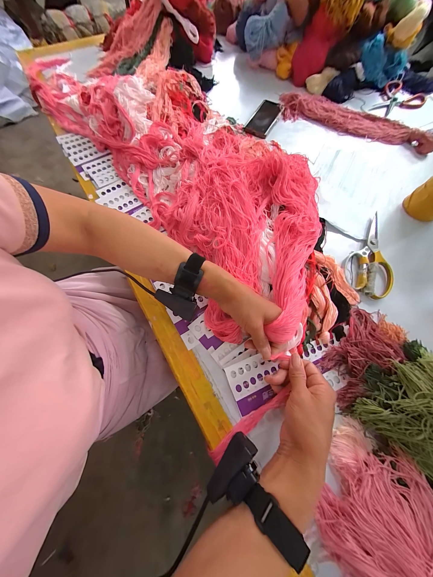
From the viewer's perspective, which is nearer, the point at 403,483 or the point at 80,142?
the point at 403,483

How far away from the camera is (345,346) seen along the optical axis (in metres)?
0.323

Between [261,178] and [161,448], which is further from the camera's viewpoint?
[161,448]

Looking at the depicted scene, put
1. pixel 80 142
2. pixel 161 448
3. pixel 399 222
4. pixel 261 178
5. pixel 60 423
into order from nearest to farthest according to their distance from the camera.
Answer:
1. pixel 60 423
2. pixel 261 178
3. pixel 399 222
4. pixel 80 142
5. pixel 161 448

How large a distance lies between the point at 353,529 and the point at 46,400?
38.2 cm

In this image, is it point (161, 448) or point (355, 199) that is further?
point (161, 448)

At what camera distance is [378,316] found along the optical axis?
0.359m

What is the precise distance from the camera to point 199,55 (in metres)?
0.651

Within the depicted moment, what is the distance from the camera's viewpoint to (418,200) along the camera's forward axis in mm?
426

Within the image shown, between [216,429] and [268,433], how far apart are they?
81mm

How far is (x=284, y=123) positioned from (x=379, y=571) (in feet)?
2.955

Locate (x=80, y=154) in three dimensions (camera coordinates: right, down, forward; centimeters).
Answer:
(-36.2, -35.6, 48.9)

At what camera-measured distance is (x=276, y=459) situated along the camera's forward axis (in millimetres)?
227

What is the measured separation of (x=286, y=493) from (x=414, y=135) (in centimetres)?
88.9

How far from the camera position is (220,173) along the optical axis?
14.46 inches

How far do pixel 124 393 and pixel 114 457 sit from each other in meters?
0.806

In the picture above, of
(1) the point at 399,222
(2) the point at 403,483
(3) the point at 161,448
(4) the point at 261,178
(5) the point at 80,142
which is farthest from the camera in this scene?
(3) the point at 161,448

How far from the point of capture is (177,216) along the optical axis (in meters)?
0.370

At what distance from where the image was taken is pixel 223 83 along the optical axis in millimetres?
627

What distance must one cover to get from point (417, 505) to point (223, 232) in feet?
1.453

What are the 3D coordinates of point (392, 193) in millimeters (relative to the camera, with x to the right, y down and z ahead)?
(453, -246, 474)

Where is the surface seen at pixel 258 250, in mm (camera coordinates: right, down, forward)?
(80, -71, 347)

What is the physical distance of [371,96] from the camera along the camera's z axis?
0.631 meters
